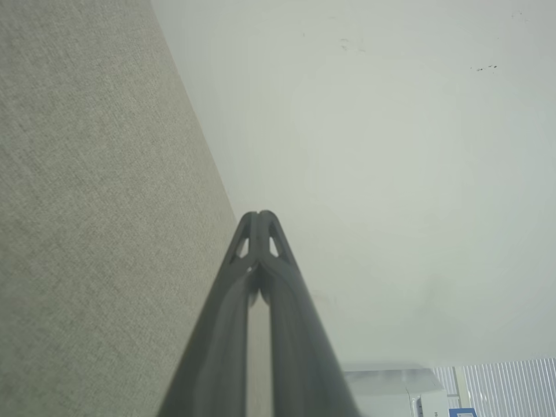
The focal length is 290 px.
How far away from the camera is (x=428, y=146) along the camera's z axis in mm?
628

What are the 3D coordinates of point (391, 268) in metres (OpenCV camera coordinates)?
(0.335, 0.176, 0.858)

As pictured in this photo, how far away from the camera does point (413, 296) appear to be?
0.932 metres

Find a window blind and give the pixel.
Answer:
[536, 381]

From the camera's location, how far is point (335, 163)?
2.144 ft

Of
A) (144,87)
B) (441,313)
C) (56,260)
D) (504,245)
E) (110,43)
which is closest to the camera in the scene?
(56,260)

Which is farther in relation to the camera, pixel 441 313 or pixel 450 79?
pixel 441 313

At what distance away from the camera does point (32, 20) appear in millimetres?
157

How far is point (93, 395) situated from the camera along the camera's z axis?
0.560 ft

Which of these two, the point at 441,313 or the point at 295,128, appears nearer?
the point at 295,128

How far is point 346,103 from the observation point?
1.876ft

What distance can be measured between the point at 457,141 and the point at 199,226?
58.7cm

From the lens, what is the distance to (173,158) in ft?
0.991

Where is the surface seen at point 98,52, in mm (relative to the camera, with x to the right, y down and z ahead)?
(-141, -123, 211)

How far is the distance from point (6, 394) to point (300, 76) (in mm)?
567

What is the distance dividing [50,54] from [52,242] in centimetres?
11.9

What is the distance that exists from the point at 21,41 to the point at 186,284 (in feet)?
0.749

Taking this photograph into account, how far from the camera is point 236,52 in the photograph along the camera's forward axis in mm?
517
